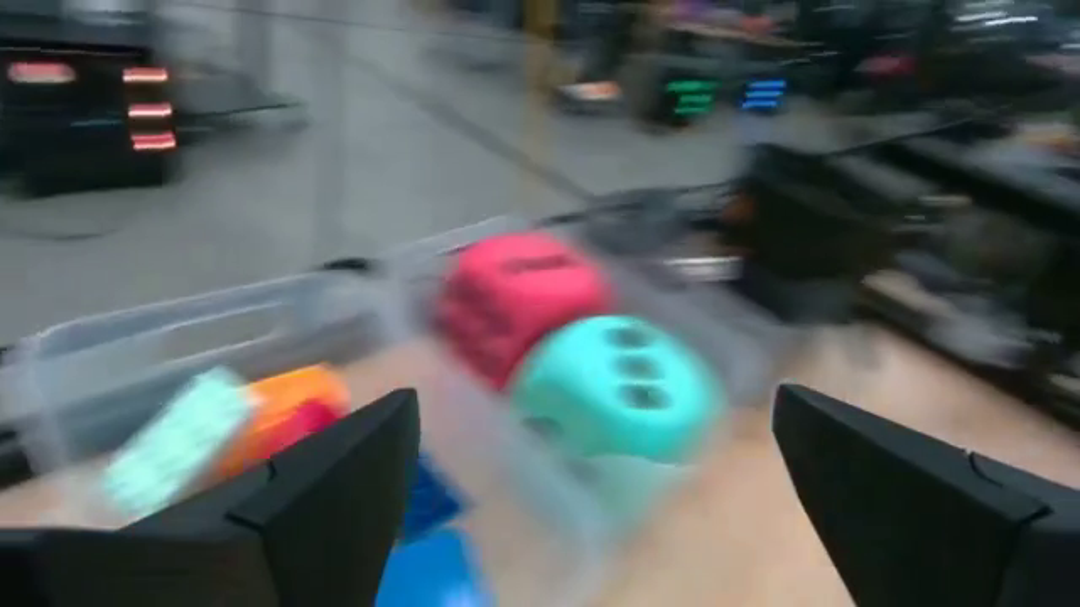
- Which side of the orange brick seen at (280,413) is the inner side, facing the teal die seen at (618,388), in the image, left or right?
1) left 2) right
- 2
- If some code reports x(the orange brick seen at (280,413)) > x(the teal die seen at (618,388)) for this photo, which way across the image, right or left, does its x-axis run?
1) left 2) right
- 1
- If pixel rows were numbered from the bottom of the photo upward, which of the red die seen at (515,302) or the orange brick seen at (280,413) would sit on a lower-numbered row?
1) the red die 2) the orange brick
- 2
